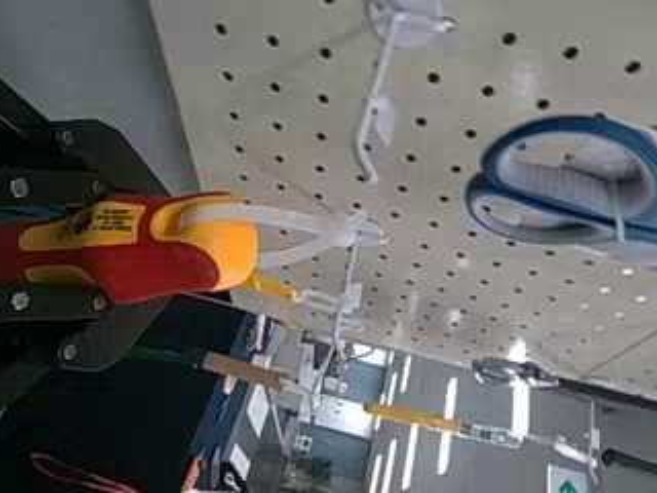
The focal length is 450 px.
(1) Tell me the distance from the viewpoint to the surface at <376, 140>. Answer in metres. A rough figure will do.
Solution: 0.27 m
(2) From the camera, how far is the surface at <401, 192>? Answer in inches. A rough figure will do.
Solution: 12 in
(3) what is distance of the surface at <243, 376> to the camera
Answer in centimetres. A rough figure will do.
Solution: 46 cm
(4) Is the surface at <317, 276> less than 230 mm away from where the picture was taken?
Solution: No
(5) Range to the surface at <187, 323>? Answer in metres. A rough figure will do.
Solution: 1.66 m
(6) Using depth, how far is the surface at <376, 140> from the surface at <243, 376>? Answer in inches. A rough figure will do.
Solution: 12 in
